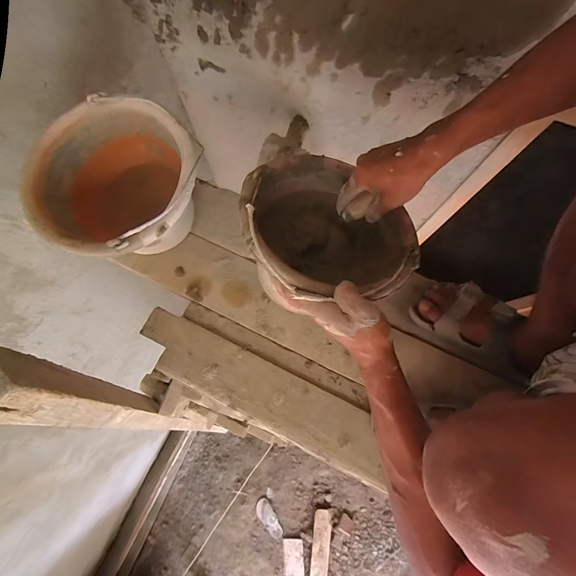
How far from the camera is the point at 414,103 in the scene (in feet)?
1.972

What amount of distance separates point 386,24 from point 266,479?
2593 mm

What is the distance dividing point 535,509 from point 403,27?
638 mm

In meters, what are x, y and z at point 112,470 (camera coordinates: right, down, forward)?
(-0.933, 0.971, 1.616)

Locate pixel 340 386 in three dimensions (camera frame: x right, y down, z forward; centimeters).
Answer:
(9.0, 16.9, 52.1)

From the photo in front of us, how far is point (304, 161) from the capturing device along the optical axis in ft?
1.546

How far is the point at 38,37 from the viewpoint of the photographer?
53.3 cm

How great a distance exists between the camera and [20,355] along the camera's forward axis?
0.268 meters

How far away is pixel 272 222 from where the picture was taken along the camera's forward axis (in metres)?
0.427

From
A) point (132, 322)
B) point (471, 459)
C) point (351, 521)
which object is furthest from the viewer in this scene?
point (351, 521)

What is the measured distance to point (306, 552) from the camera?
7.044 feet

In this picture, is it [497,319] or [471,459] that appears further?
[497,319]

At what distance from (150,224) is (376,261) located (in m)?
0.324

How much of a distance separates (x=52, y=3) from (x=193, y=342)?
63.3 cm

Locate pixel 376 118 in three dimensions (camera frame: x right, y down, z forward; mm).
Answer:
(194, -370, 663)

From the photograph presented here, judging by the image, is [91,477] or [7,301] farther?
[91,477]

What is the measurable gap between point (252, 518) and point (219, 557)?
0.349 m

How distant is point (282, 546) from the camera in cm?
217.8

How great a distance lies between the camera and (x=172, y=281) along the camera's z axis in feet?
1.888

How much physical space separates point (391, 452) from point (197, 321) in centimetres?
37.7

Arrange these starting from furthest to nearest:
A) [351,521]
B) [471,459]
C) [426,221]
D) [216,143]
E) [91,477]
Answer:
[351,521]
[91,477]
[216,143]
[426,221]
[471,459]

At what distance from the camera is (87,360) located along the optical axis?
106.3 centimetres

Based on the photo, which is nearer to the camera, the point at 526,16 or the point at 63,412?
the point at 63,412
